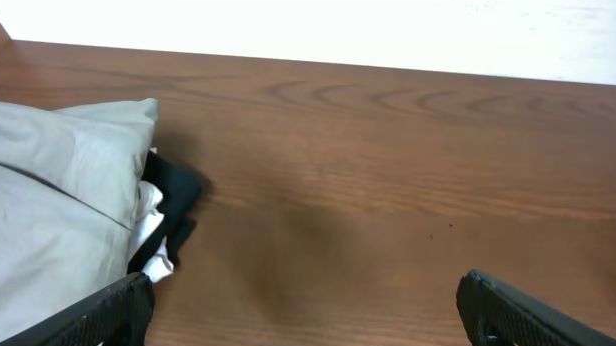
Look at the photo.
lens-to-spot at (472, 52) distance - 65.0 cm
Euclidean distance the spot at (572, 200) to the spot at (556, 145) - 12.0 cm
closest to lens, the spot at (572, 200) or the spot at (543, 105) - the spot at (572, 200)
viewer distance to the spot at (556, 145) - 59.1 cm
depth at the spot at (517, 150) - 57.7 cm
